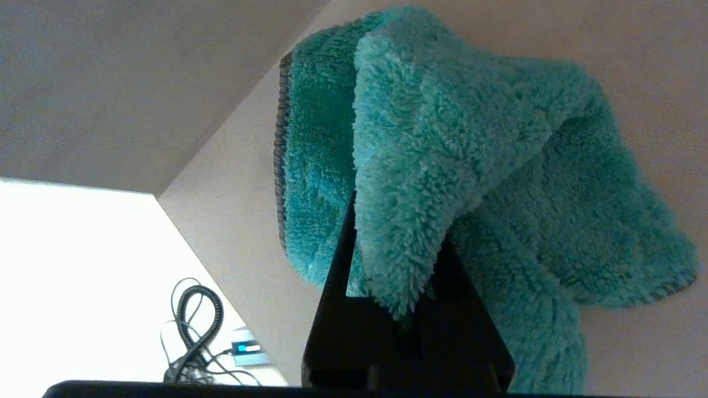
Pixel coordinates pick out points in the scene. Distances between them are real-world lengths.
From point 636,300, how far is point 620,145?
57 mm

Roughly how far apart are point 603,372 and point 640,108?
0.103 meters

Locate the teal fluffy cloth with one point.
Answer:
(442, 143)

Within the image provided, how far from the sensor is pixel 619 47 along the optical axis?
141 millimetres

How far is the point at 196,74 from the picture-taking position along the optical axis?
16.9cm

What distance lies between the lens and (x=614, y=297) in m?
0.131

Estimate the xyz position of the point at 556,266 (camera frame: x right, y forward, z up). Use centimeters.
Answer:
(7.4, 13.2, -2.3)

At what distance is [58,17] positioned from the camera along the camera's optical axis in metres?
0.116

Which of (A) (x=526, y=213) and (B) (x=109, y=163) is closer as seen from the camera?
(A) (x=526, y=213)

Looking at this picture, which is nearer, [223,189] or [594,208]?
[594,208]

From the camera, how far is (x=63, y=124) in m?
0.144

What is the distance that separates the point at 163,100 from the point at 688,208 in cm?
22.1

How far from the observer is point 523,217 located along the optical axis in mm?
132

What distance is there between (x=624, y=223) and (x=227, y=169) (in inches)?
7.12

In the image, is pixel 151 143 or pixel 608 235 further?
pixel 151 143

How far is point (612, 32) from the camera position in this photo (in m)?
0.142

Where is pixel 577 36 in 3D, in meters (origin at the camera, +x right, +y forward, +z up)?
(0.090, 0.145, 0.068)

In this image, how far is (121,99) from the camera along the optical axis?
153 millimetres
